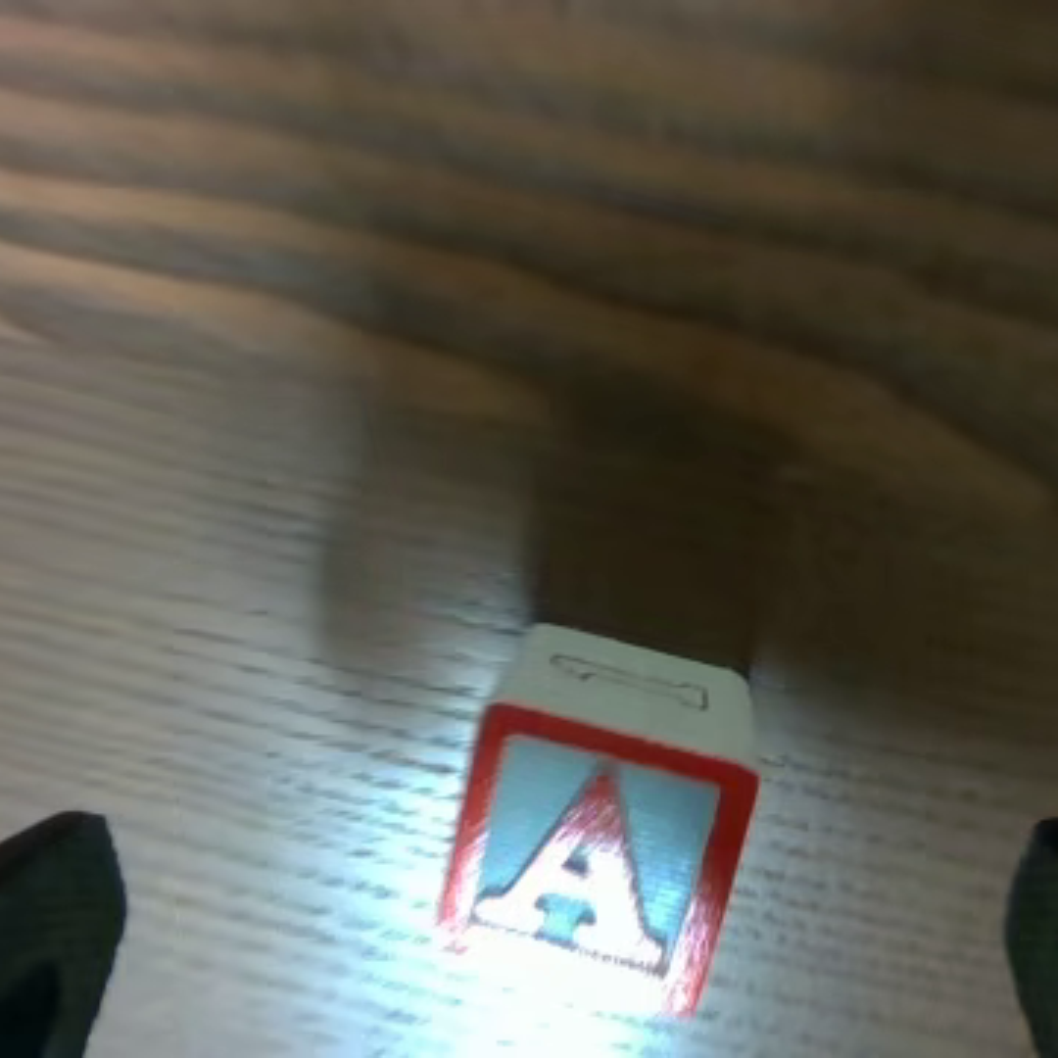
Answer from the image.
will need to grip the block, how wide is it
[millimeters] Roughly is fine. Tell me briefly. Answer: The block: about 29 mm.
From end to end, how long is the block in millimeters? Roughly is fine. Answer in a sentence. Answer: That's around 40 mm.
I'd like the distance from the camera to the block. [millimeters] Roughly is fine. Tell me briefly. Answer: Depth: 97 mm.
